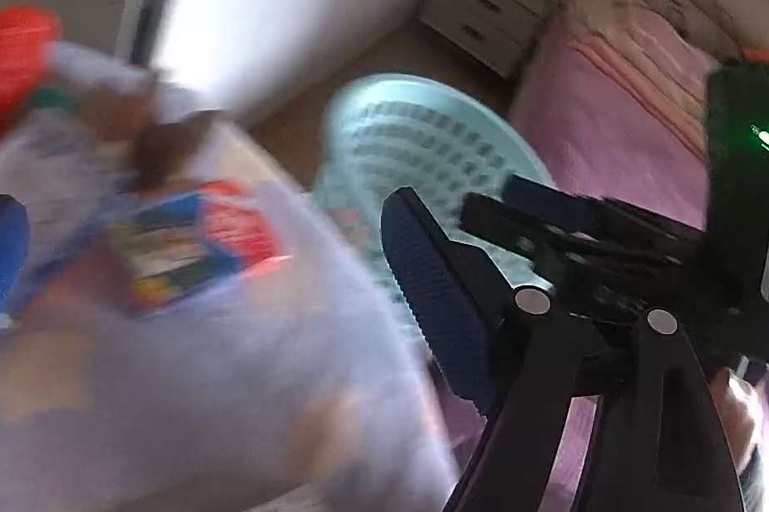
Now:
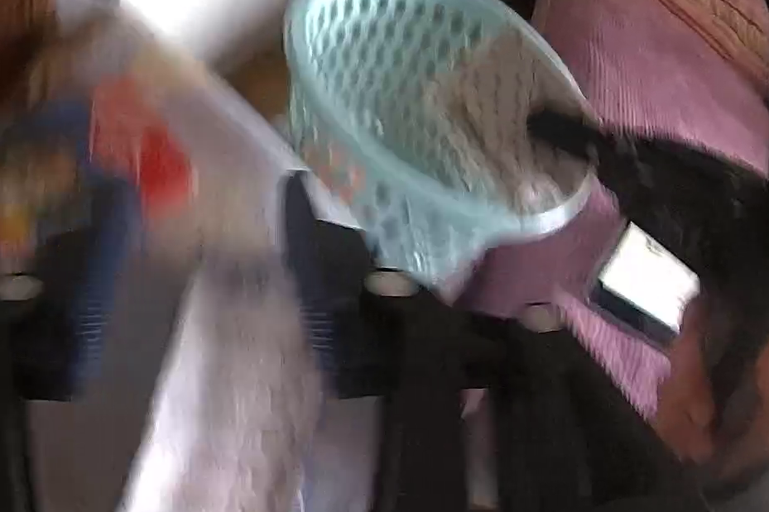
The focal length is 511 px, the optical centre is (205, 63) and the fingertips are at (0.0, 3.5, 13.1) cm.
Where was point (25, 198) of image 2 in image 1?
[158, 267]
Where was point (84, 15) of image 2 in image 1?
[189, 117]
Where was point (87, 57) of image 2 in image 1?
[196, 153]
